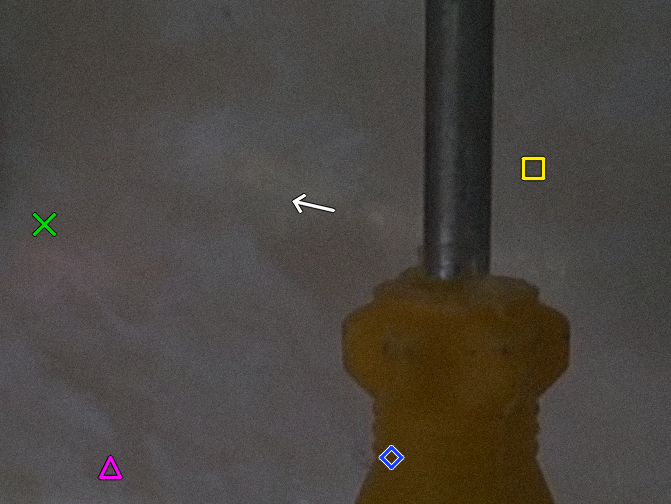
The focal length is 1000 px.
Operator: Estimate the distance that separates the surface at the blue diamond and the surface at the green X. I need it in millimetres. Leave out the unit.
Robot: 179
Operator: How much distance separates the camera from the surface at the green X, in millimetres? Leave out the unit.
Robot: 239
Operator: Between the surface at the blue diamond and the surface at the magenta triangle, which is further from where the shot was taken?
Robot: surface at the magenta triangle
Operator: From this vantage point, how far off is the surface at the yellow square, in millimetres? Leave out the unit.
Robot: 207
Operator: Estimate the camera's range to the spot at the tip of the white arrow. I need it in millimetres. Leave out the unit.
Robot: 221
